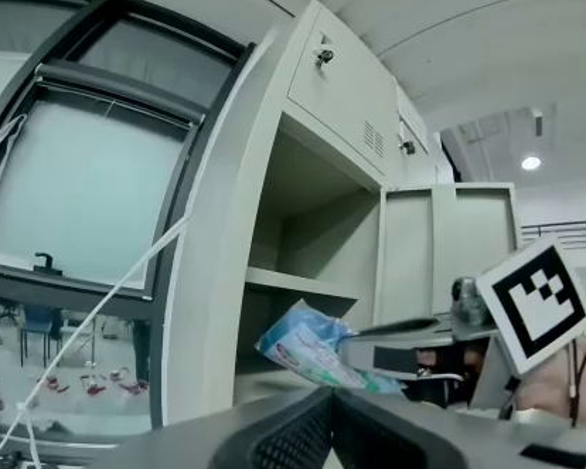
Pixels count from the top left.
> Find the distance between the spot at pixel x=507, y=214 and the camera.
Around 0.273 metres
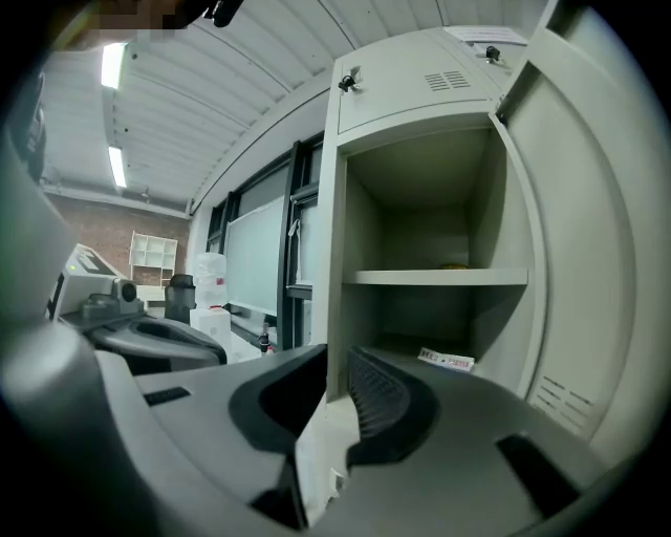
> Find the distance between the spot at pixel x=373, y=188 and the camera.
Around 0.382 metres
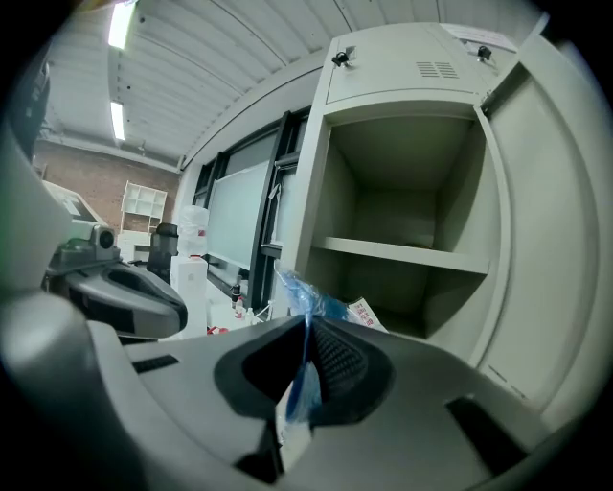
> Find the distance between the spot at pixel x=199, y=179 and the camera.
Around 2.730 metres
